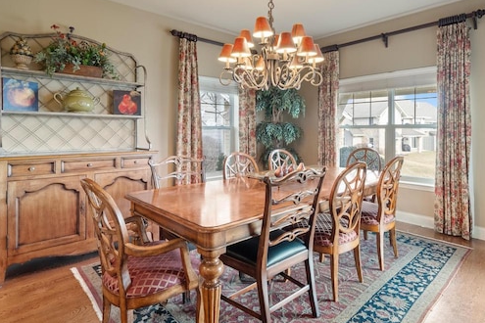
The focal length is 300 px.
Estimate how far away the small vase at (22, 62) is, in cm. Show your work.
Edge pixels: (11, 58), (32, 58)
Real size ≈ 19.2 cm
Size in pixels = 32 − 11 = 21 px
Depth = focal length × real size / size in pixels = 300 × 19.2 / 21 = 274.3 cm
